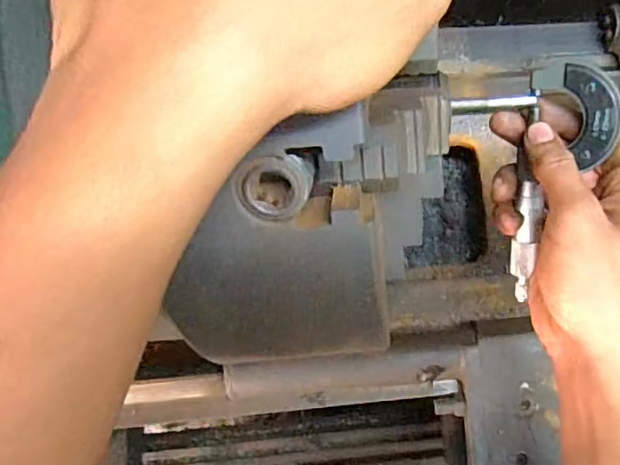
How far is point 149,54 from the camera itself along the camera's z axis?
15.6cm

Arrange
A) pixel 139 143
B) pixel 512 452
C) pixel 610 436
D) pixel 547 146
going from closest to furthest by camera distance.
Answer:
1. pixel 139 143
2. pixel 610 436
3. pixel 547 146
4. pixel 512 452

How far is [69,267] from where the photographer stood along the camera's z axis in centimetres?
15.7

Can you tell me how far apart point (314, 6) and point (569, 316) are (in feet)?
0.612

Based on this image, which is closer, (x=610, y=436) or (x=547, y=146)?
(x=610, y=436)

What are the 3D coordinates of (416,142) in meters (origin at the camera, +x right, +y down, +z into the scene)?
(0.046, -0.037, 0.247)

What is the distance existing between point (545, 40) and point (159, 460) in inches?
25.46

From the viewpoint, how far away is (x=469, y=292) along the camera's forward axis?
44.2 cm

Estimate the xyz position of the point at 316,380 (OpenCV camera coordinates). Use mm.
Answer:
(9, 112, 445)

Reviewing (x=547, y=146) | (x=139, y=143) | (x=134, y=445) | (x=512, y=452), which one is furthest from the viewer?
(x=134, y=445)

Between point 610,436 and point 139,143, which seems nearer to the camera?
point 139,143

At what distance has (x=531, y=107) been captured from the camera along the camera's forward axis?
30.4 centimetres

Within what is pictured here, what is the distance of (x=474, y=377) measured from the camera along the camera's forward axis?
407mm

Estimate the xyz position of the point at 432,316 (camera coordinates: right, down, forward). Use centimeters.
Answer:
(9.8, 6.6, 44.8)

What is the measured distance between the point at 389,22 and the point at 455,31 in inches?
13.75

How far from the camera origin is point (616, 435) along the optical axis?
25.7 cm

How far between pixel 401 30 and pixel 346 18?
19mm

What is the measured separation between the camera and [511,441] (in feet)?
1.292

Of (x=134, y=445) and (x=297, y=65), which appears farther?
(x=134, y=445)

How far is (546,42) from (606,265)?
28.9 centimetres

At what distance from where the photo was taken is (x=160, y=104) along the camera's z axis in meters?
0.154

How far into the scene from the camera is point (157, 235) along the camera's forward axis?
164mm

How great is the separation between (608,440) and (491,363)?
0.147 meters
